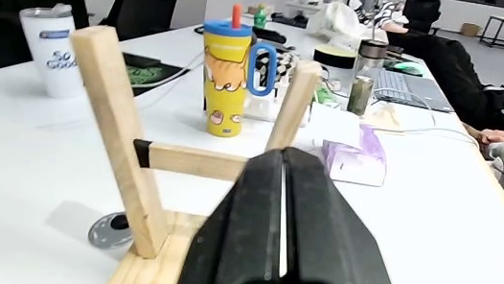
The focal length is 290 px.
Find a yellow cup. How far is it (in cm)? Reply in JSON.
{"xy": [228, 71], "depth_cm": 50.3}
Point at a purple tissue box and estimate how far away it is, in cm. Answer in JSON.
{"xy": [362, 166], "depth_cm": 47.6}
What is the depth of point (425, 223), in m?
0.431
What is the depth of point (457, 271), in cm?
36.1
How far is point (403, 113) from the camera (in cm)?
78.9
